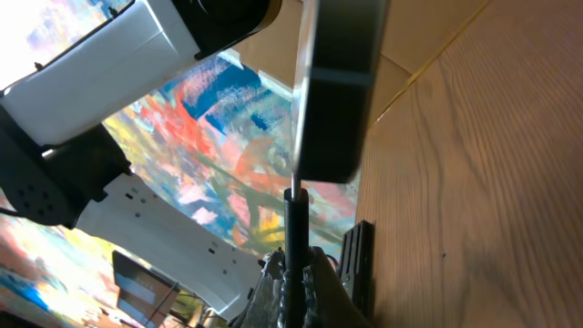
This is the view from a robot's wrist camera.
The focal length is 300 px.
Depth estimate for the spot at column 106, row 211, please.
A. 15.1 cm
B. 56.8 cm
C. 29.3 cm
D. 110.1 cm
C
How far from the camera would you say the spot at column 162, row 179 is?
A. 124.1 cm
B. 62.4 cm
A
What's the straight distance from the spot at column 175, row 204 over to the spot at column 273, row 279?
A. 136.9 cm
B. 77.7 cm
C. 425.5 cm
D. 241.4 cm
A
What's nearer the camera in this picture, the spot at column 139, row 128 or the spot at column 32, row 90?
A. the spot at column 139, row 128
B. the spot at column 32, row 90
B
Which of the two, the spot at column 175, row 204 or the spot at column 257, row 302, is further from the camera?
A. the spot at column 257, row 302
B. the spot at column 175, row 204
B
Determine the distance from the spot at column 106, row 211 to the spot at column 139, row 128.
A. 189.6 cm
B. 41.3 cm
C. 88.4 cm
C
What is the depth value of the spot at column 273, row 279?
A. 13.0 cm
B. 7.1 cm
C. 23.6 cm
D. 42.8 cm
B
Kindly provide the distance between the spot at column 162, row 179 and the spot at column 257, row 302.
A. 32.0 cm
B. 15.9 cm
C. 64.3 cm
D. 129.1 cm
D
